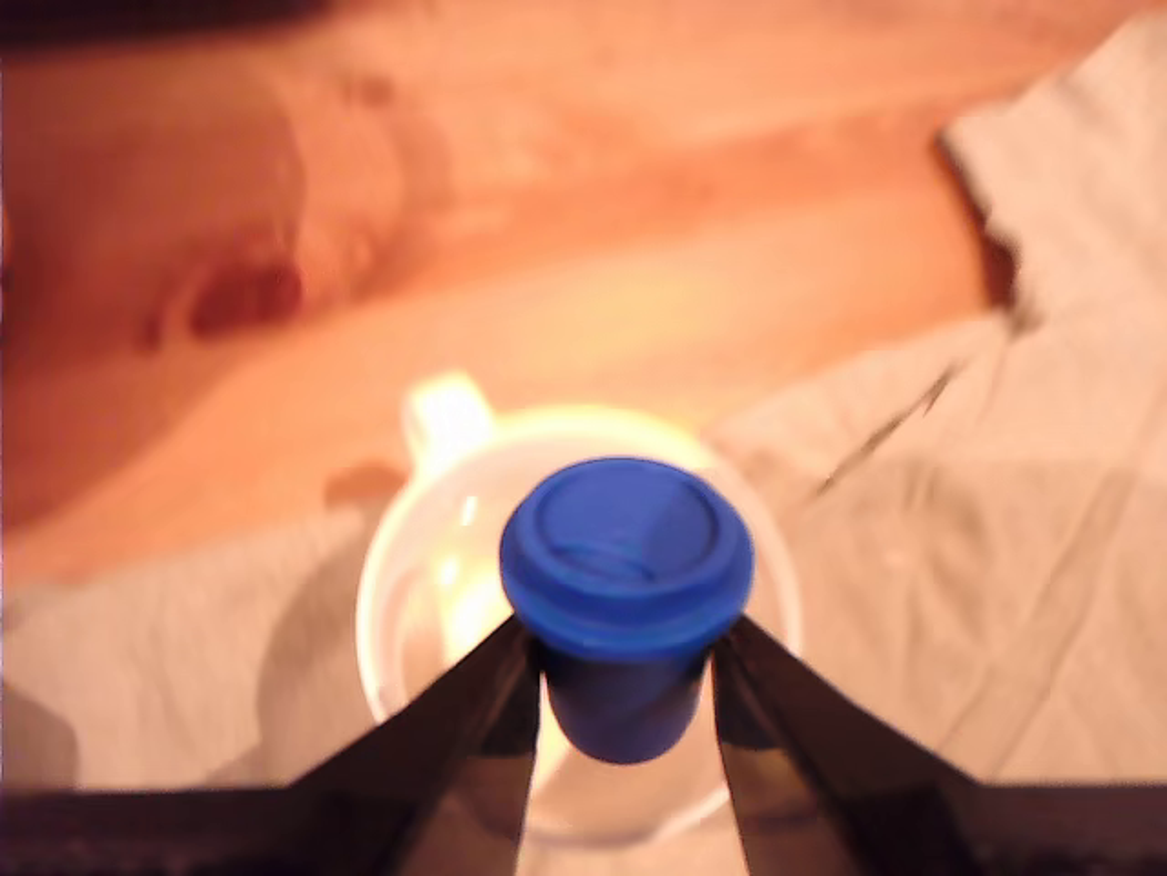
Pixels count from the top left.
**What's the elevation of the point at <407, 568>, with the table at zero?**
74 mm

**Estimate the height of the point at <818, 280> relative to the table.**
0 mm

